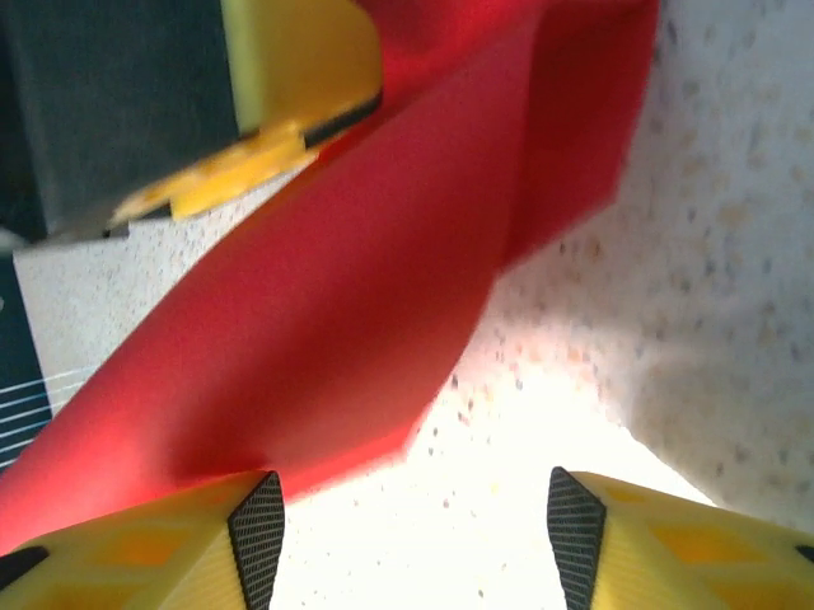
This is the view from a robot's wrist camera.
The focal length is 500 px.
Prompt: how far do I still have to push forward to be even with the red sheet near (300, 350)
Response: 0.9 cm more.

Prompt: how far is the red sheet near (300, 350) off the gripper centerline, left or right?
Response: About 2.1 cm to the left, I think.

